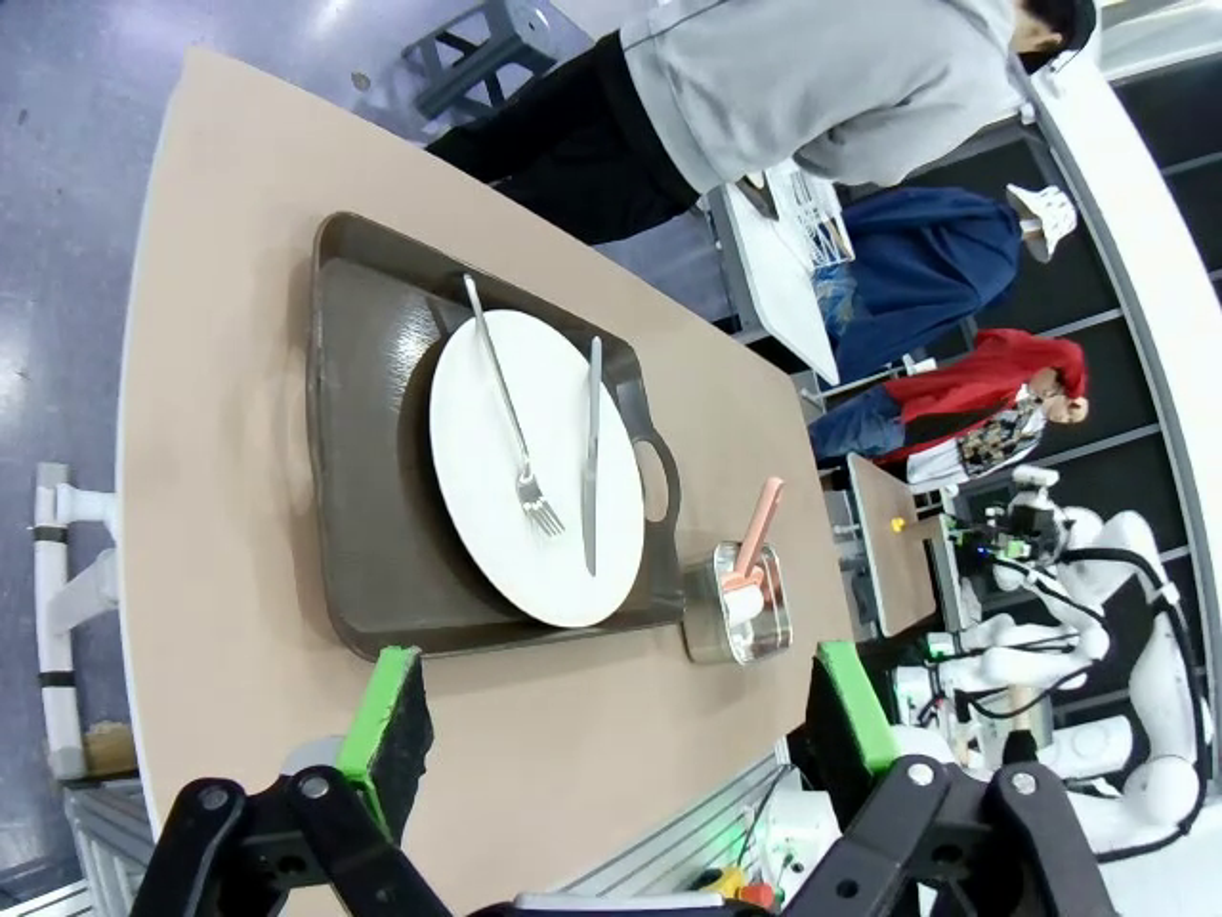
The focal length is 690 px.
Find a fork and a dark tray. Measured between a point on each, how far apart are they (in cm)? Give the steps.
Fork: at (537, 507), depth ≈ 52.0 cm
Dark tray: at (405, 583), depth ≈ 41.3 cm
Difference across the image ≈ 8.3 cm
Depth difference = 52.0 - 41.3 = 10.7 cm
Total distance = sqrt(difference across the image^2 + depth difference^2) = sqrt(8.3^2 + 10.7^2) = 13.5 cm
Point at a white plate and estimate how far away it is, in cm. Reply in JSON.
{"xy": [537, 572], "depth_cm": 50.4}
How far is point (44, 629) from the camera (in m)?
0.80
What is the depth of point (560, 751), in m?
0.49
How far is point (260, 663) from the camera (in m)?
0.32
